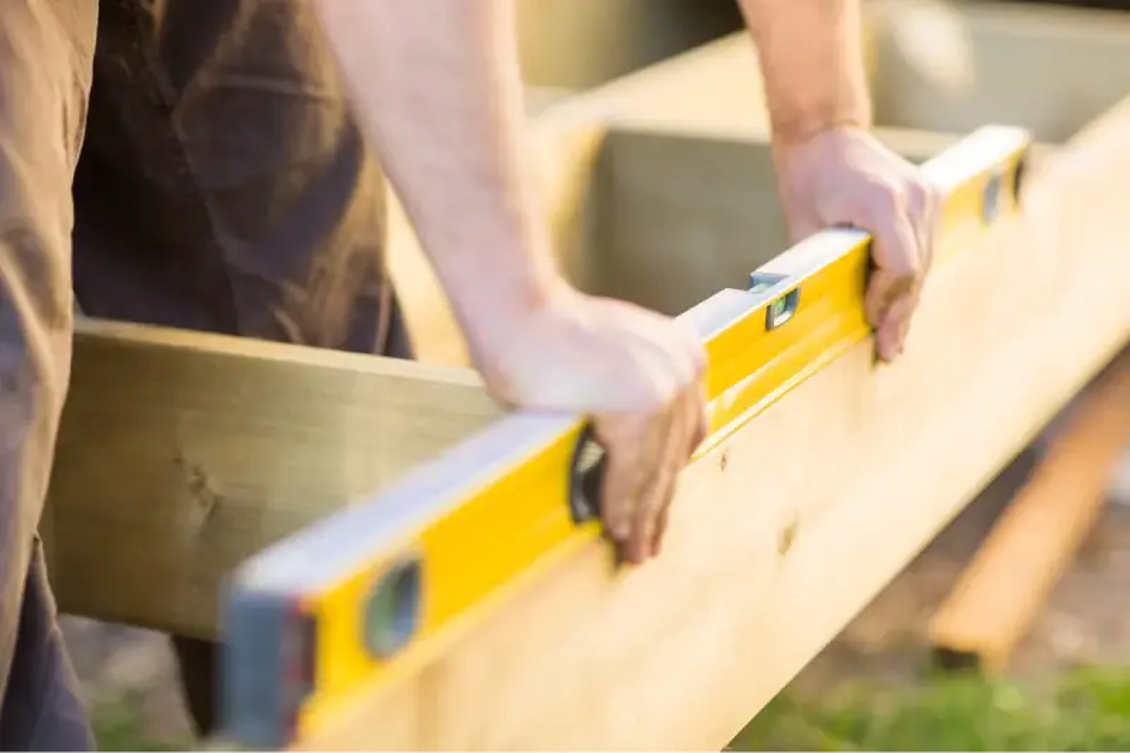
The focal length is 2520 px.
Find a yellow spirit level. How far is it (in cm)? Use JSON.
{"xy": [536, 483], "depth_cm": 129.0}
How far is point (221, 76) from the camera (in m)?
1.703
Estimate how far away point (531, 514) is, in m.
1.289
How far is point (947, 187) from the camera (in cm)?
177.5
